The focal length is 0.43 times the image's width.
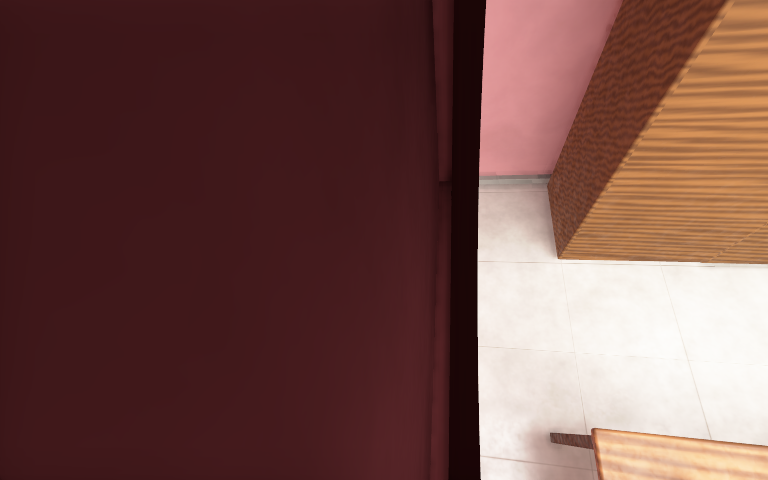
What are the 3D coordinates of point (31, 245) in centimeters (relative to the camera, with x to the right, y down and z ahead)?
(-8.4, 0.1, 8.3)

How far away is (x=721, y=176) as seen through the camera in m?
1.491

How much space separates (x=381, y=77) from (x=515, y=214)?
7.698ft

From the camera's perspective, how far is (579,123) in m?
1.963

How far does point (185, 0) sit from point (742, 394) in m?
2.830

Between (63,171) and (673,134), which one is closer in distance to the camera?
(63,171)

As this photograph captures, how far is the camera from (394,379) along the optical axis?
2.077 ft

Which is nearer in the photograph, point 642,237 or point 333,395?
point 333,395

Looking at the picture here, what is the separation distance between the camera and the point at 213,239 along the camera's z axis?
0.146 m

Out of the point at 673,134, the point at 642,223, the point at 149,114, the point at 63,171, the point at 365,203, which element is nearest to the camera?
the point at 63,171

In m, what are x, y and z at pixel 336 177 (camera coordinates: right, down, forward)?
(-0.041, -0.055, 0.301)

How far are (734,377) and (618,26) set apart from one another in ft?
6.477

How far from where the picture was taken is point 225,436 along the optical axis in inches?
6.11

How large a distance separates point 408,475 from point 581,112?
198.4 centimetres

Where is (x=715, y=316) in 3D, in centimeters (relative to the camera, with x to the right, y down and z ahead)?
(199.1, 45.9, 207.3)

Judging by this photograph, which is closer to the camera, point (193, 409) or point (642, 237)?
point (193, 409)

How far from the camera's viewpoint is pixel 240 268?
0.165 meters

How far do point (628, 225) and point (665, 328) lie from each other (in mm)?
738

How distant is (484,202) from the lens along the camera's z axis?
270.4cm

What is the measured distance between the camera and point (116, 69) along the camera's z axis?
0.103 metres

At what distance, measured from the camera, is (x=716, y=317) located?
2070 mm

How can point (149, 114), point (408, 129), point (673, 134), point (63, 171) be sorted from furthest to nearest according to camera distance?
point (673, 134) → point (408, 129) → point (149, 114) → point (63, 171)

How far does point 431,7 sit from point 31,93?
6.060ft
